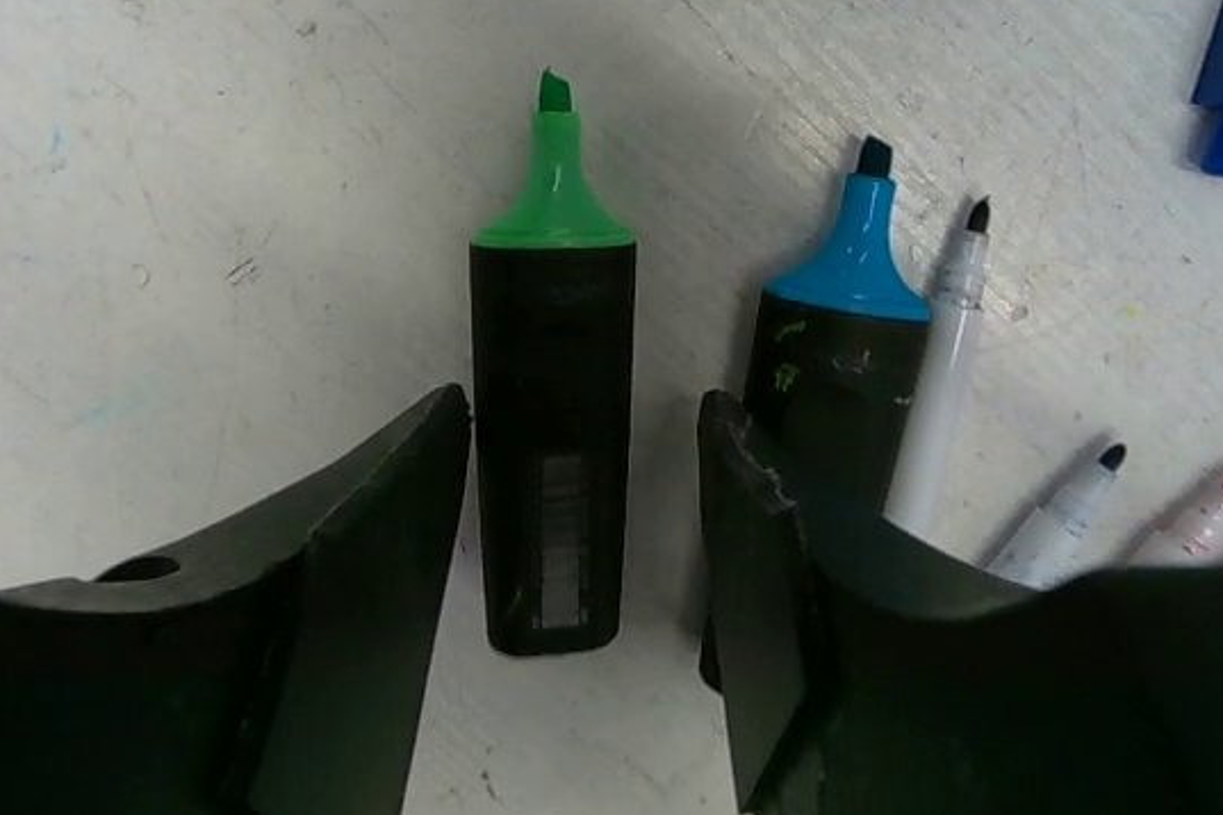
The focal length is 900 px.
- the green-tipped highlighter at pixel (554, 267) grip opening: 2.6 cm
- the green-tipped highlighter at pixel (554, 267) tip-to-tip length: 9.9 cm
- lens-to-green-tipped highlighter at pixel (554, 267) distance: 14.1 cm
